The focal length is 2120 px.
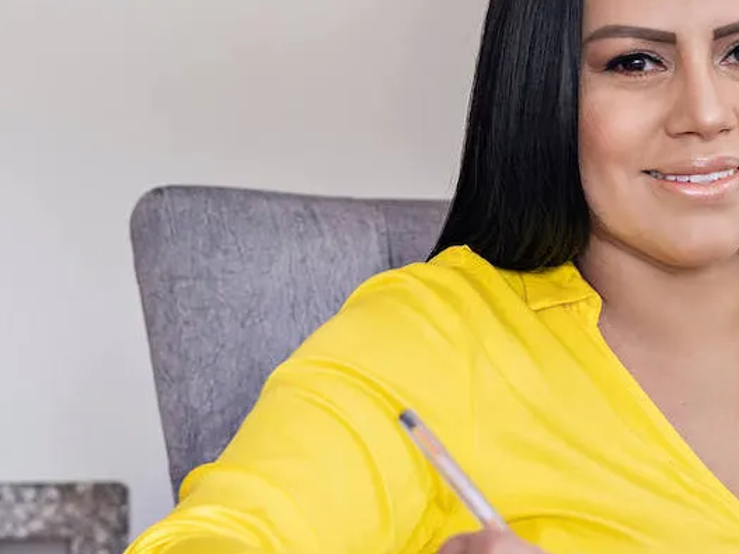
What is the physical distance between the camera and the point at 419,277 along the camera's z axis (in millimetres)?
1522

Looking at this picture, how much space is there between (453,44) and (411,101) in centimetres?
12

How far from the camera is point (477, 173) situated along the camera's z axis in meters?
1.55

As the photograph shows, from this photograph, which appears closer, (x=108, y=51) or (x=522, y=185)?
(x=522, y=185)

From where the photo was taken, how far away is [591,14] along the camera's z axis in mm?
1499

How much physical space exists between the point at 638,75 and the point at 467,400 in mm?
265

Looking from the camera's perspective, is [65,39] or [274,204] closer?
[274,204]

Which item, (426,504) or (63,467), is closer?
(426,504)

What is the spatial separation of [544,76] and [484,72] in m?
0.05

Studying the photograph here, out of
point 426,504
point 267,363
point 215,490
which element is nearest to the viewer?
point 215,490

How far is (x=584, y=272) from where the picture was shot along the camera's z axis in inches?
62.0

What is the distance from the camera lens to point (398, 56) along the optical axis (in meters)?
3.42

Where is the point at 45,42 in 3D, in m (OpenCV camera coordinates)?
(-0.50, -0.36, 3.28)

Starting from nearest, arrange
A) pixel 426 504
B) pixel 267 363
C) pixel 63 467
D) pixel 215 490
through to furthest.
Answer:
pixel 215 490
pixel 426 504
pixel 267 363
pixel 63 467

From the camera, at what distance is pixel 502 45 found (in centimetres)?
151

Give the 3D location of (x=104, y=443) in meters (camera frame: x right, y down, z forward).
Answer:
(-0.40, 0.25, 3.21)

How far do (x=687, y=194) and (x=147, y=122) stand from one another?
193cm

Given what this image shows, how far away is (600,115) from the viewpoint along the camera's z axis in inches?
58.2

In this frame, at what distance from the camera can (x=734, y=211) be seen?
4.90 feet

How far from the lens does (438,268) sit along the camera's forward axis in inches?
60.8

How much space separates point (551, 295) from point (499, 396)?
10 cm

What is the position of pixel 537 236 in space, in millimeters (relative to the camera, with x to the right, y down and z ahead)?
(121, -29, 1525)

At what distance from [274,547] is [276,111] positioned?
2246 mm
